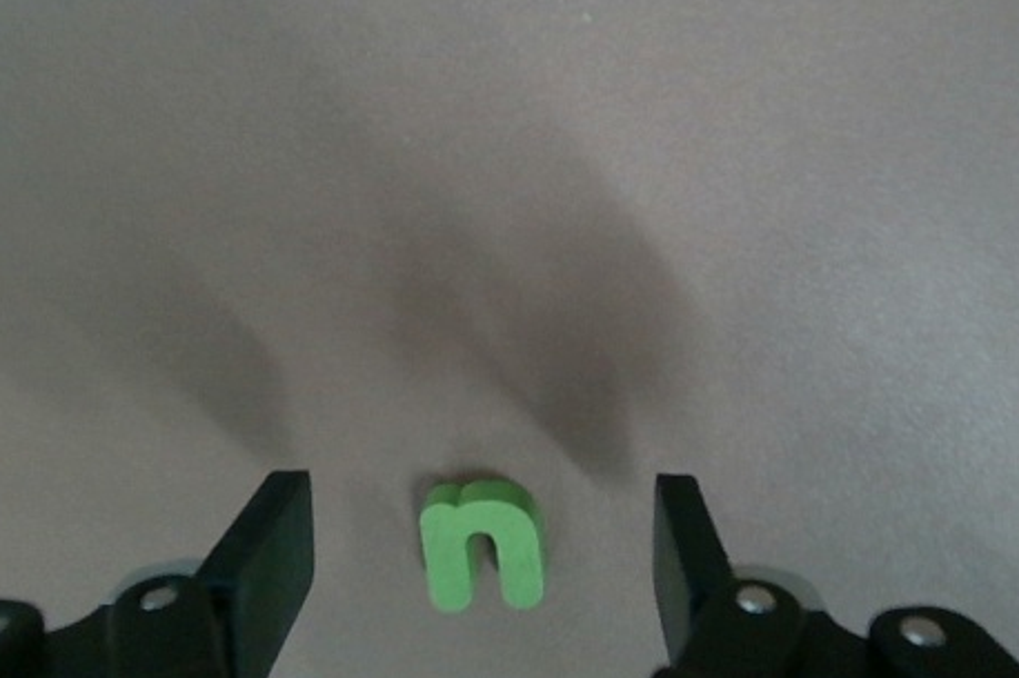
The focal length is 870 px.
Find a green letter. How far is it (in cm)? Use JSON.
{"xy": [490, 507], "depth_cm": 16.9}
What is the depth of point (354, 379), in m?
0.172
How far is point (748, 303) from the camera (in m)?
0.164
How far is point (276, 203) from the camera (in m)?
0.167
